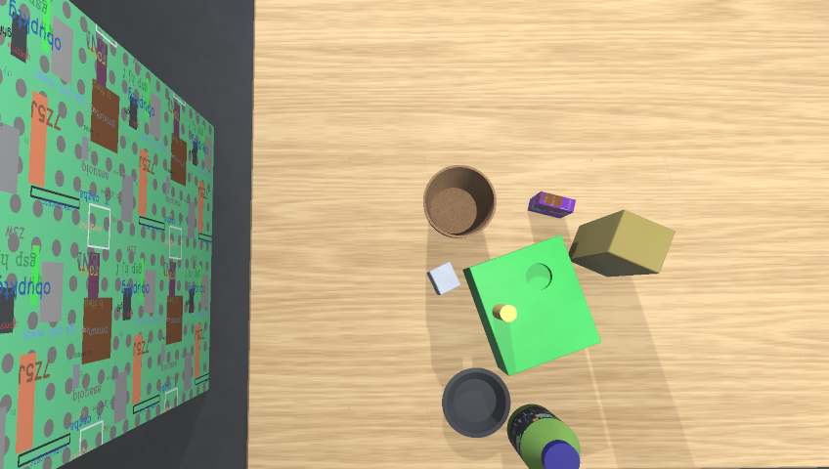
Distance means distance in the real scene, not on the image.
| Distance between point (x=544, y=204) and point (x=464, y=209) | 87 mm |
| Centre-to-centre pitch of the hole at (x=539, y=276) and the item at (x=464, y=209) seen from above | 103 mm |
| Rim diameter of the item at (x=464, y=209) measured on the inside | 65 mm |
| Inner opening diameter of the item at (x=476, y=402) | 60 mm |
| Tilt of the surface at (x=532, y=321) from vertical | 90 deg |
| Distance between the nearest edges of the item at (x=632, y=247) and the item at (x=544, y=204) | 22 mm |
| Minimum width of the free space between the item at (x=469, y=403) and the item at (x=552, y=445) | 6 mm |
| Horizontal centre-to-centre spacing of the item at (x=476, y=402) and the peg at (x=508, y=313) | 94 mm |
